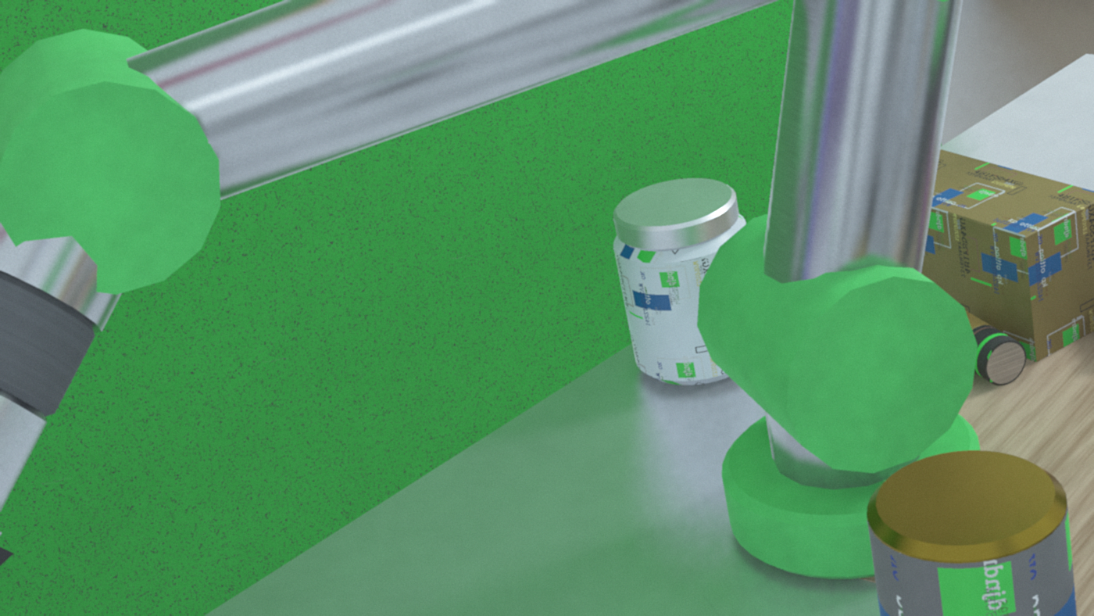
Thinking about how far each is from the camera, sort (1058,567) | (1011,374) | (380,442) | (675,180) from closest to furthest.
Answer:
1. (1058,567)
2. (1011,374)
3. (675,180)
4. (380,442)

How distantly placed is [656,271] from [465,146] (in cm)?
22.7

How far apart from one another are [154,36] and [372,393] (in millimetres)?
279

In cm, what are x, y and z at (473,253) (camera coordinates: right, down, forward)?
(-4.8, -3.6, 121.2)

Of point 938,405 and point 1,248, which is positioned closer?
point 1,248

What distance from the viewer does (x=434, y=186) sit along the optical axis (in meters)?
1.178

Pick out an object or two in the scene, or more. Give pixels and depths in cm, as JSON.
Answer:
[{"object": "box", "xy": [1013, 251], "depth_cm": 97.2}]

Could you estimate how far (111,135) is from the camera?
2.525ft

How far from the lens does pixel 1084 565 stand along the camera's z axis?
821 millimetres

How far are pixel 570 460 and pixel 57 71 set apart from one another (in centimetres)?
35.5

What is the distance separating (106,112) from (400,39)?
0.126 meters

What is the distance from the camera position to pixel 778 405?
2.663 feet

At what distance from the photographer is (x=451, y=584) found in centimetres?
90.7

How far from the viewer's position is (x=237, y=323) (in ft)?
3.583

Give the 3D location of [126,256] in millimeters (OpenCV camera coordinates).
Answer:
(-181, -22, 790)

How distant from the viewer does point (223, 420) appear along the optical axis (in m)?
1.098

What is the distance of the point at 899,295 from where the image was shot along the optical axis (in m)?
0.798

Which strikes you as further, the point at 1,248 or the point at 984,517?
the point at 1,248
